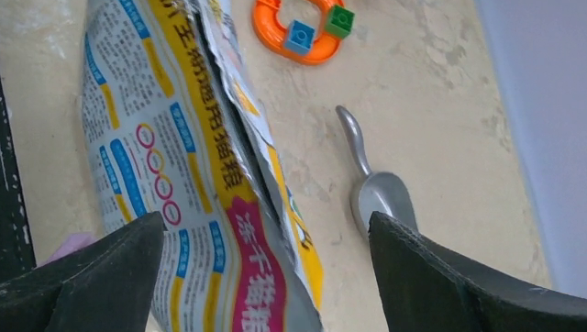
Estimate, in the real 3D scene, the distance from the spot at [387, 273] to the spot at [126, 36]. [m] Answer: 0.215
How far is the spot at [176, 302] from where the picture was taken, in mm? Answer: 265
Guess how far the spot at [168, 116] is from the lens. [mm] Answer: 241
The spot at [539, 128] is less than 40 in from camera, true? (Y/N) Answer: Y
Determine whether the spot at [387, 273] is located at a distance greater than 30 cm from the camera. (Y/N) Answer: N
